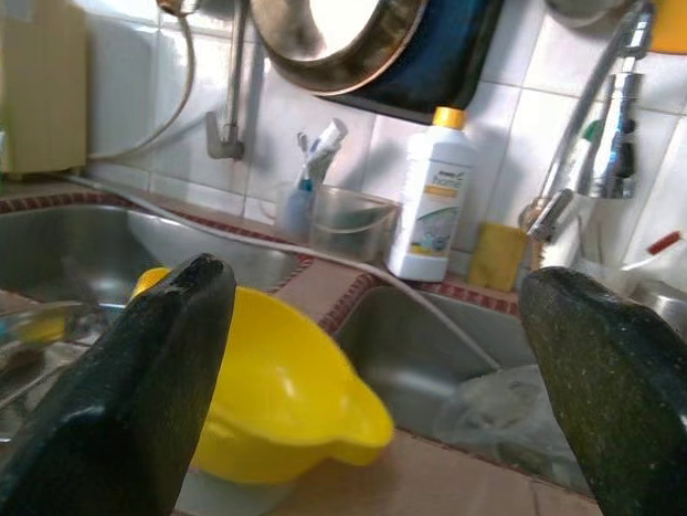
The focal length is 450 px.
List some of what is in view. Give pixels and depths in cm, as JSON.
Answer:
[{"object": "yellow bowl", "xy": [279, 399], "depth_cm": 25.5}]

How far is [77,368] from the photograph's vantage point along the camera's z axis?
60 mm

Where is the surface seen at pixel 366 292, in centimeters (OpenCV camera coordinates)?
(2.9, 4.3, 57.4)

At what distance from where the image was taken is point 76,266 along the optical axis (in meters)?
0.705

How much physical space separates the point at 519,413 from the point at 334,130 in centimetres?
41.9

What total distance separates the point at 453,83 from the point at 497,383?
39.8 centimetres

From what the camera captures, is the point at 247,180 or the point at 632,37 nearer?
the point at 632,37

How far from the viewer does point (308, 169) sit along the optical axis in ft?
2.073

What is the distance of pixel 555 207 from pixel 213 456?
0.496 m

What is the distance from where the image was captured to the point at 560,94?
1.935 feet

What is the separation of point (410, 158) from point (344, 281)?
7.47 inches

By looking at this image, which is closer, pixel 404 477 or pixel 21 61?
pixel 404 477

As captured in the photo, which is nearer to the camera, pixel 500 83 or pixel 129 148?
pixel 500 83

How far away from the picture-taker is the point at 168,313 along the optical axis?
69mm

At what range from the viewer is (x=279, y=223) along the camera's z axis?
2.233 ft

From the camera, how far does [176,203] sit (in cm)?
75.6

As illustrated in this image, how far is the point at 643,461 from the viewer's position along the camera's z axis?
64 millimetres

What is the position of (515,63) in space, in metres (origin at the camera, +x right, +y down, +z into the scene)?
(0.231, -0.262, 0.596)
